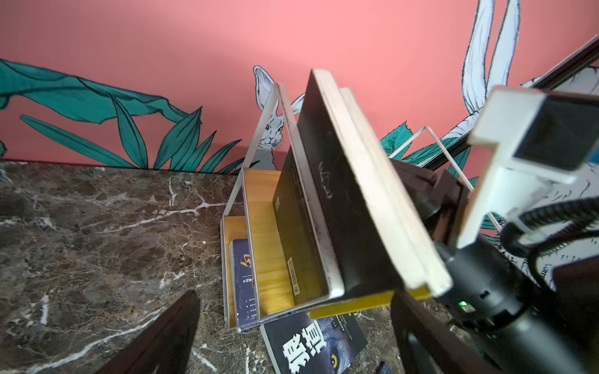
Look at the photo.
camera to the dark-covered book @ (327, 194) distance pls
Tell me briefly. Estimated at 15.9 cm.
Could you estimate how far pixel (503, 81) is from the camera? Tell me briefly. Looks like 56.3 cm.
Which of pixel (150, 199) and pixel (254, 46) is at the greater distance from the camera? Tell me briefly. My answer is pixel (150, 199).
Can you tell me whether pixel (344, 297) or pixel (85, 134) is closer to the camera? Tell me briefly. Looks like pixel (344, 297).
